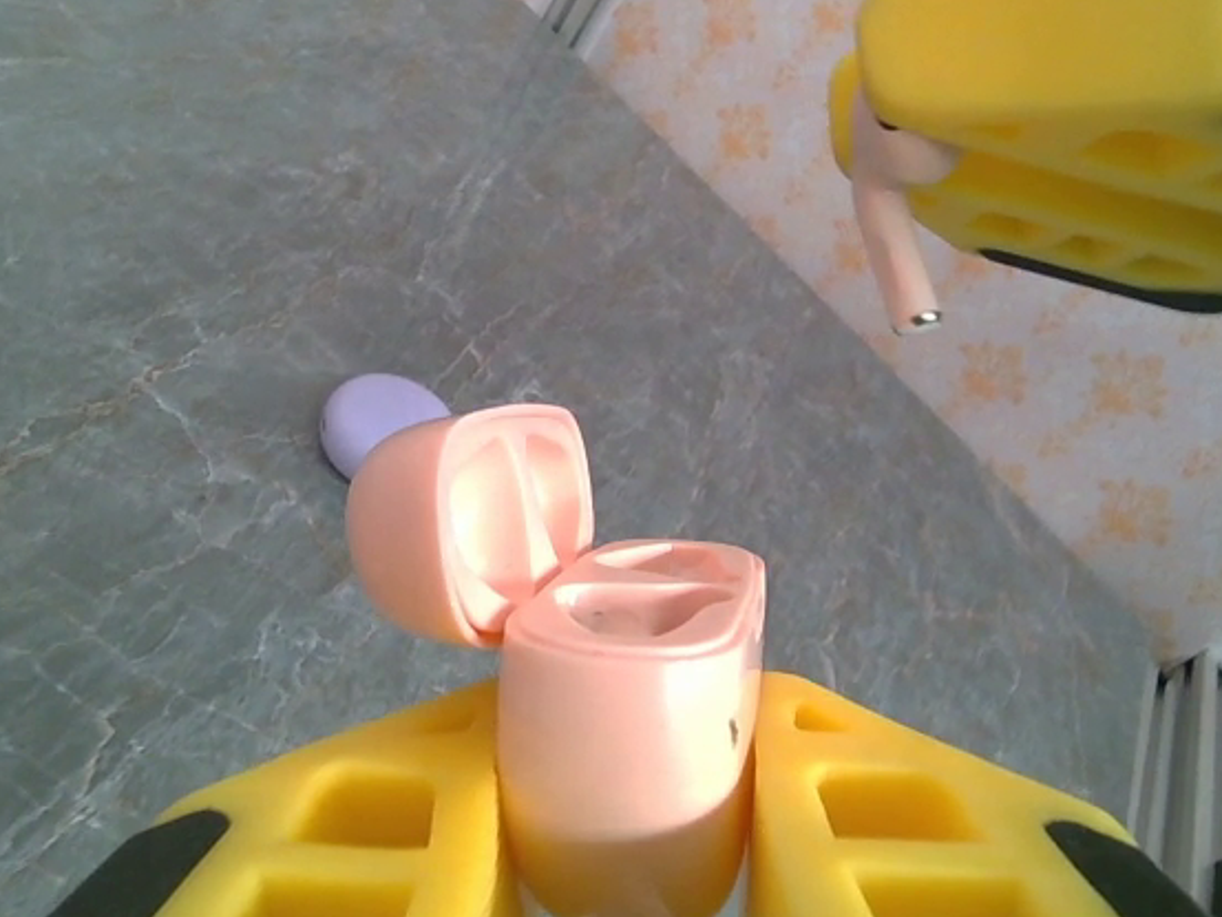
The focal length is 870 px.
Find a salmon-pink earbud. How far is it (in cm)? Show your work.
Pixel: (891, 222)
Edges: (897, 332), (903, 133)
Size in pixels = √((903 − 897)² + (332 − 133)²) = 199 px
Real size ≈ 2.4 cm
Distance = focal length × real size ÷ size in pixels = 870 × 2.4 ÷ 199 = 10.5 cm
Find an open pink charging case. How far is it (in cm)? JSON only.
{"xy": [628, 675], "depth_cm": 6.4}
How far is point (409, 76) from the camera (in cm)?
53.5
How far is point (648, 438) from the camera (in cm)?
41.6
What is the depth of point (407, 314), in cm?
37.9
